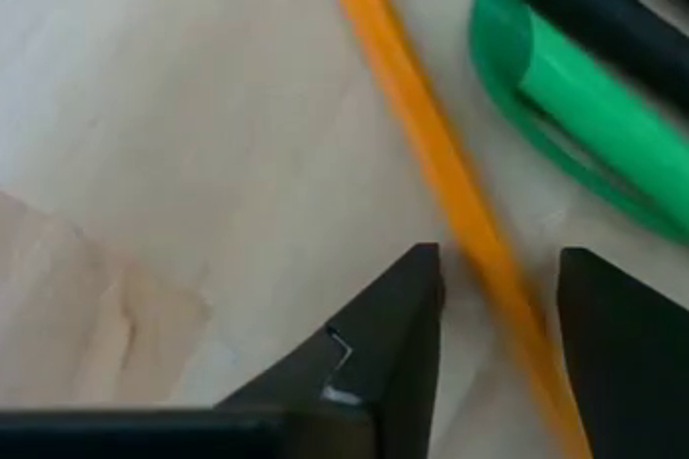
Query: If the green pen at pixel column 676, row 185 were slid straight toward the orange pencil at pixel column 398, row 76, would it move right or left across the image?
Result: left
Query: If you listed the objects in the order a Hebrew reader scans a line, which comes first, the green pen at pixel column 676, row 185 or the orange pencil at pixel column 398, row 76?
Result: the green pen
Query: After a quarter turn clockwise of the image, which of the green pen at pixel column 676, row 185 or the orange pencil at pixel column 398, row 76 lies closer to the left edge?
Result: the green pen
